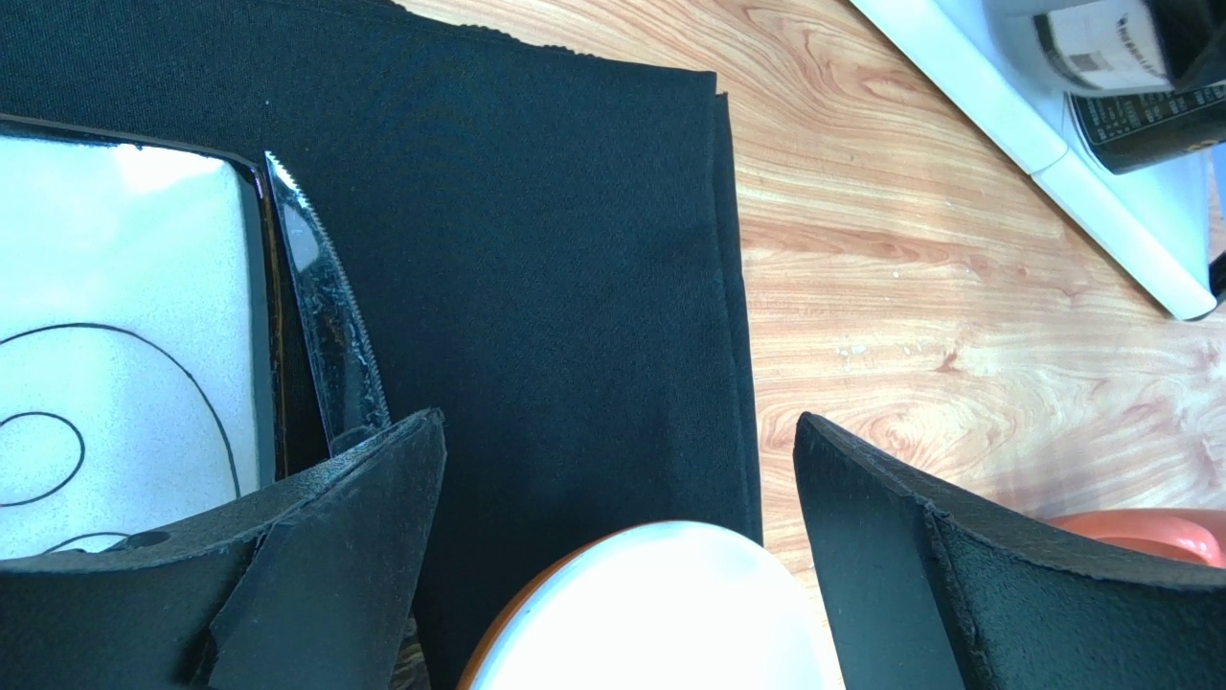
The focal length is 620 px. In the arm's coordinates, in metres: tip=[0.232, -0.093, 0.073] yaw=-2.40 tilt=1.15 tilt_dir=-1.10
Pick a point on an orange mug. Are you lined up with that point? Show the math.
Orange mug: at (1172, 533)
Spot straight below the gripper: (524, 441)
Offset right in the image ≈ 0.273 m
Offset up in the image ≈ -0.033 m
Image right, in the arm's axes = (cos(yaw), sin(yaw)) = (cos(-2.40), sin(-2.40)) = (-0.737, -0.675)
Image up, in the arm's axes = (-sin(yaw), cos(yaw)) = (0.675, -0.737)
Move = offset right × image right + offset up × image up = 0.273 × (-0.737, -0.675) + (-0.033) × (0.675, -0.737) = (-0.223, -0.160) m
New position = tip + move = (0.232, -0.093) + (-0.223, -0.160) = (0.009, -0.253) m
Distance to move = √((-0.223)² + (-0.160)²) = 0.274 m
Lined up (within 0.02 m)? 0.274 ≥ 0.02, so no
